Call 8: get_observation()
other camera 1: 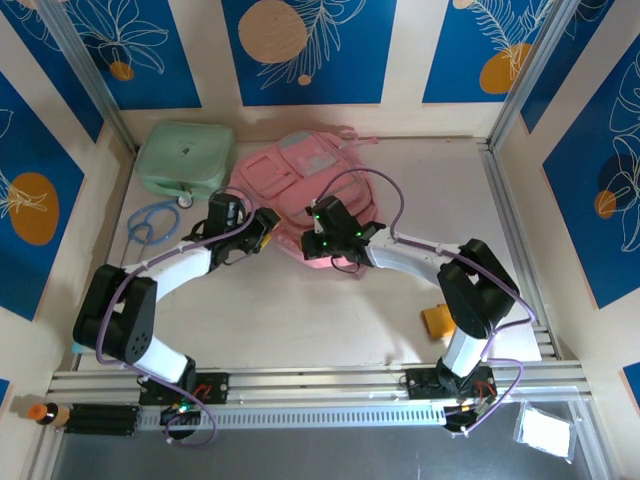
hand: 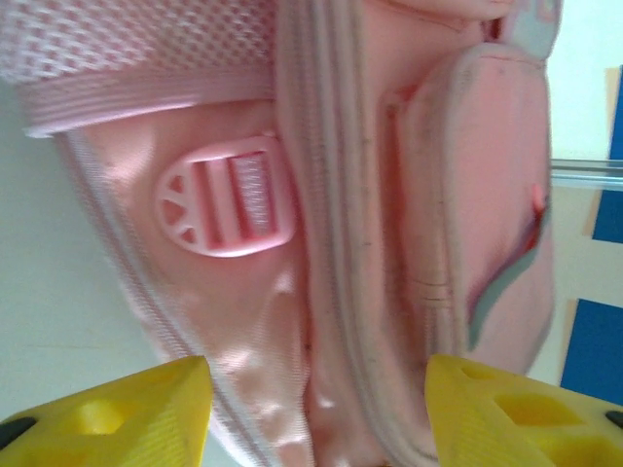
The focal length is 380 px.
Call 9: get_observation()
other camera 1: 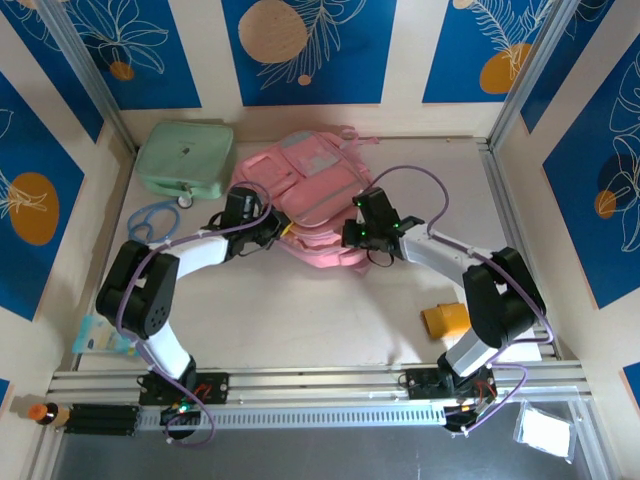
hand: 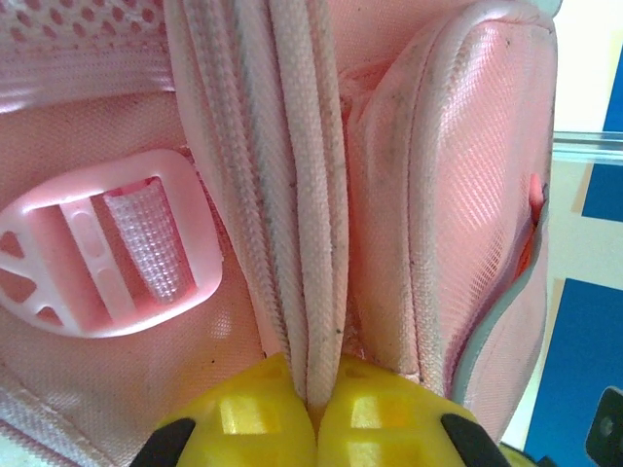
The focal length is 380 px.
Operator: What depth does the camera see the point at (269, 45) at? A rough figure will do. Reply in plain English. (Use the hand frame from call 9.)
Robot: I'd estimate 6 cm.
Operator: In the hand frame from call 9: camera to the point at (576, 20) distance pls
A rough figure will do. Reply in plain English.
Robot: Depth: 44 cm.
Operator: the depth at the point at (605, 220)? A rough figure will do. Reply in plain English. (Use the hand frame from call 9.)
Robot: 64 cm from the camera.
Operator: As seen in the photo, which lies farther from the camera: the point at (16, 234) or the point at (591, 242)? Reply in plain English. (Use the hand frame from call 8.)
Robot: The point at (591, 242), it's more distant.
